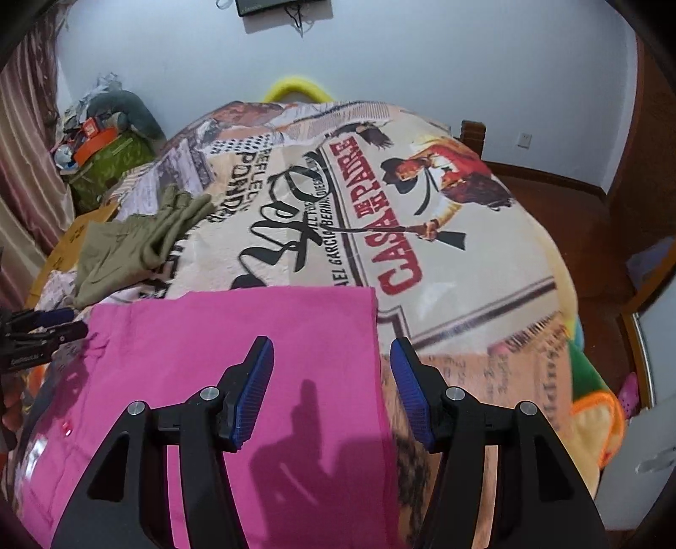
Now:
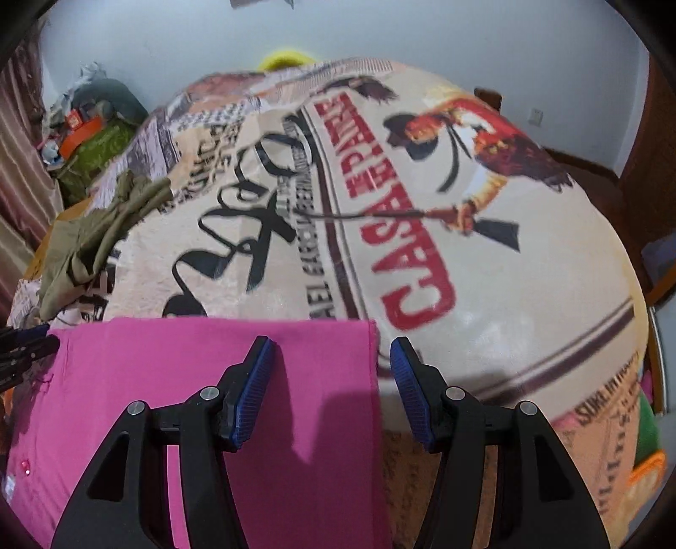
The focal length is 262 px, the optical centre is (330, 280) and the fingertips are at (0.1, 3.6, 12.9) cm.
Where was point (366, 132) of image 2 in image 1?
[369, 171]
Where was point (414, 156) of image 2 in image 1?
[400, 190]
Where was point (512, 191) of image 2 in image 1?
[464, 213]
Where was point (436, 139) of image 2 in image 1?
[416, 178]
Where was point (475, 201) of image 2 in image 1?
[439, 220]
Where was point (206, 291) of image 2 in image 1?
[266, 272]
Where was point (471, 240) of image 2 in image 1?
[433, 243]
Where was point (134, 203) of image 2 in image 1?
[189, 212]
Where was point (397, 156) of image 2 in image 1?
[389, 190]
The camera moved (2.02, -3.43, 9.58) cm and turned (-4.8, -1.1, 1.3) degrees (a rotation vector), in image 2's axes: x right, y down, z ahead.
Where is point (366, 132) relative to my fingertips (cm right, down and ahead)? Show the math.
In image 1: (369, 171)
Lens distortion: too large to triangulate
Depth ≈ 21.8 cm
Right of the camera ≈ 3.5 cm
Down from the camera ≈ -14.1 cm
From the fingertips = (right, down, depth) - fingertips = (3.5, -14.1, 21.8) - (0.1, 3.6, 12.9) = (3.4, -17.7, 8.9) cm
If I closed now, would that point be between the fingertips? no
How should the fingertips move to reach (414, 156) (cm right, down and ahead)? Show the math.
In image 1: (400, 190)
Lens distortion: too large to triangulate
Depth ≈ 18.4 cm
Right of the camera ≈ 6.7 cm
Down from the camera ≈ -9.8 cm
From the fingertips = (right, down, depth) - fingertips = (6.7, -9.8, 18.4) - (0.1, 3.6, 12.9) = (6.6, -13.4, 5.5) cm
If I closed now, would that point be between the fingertips? no
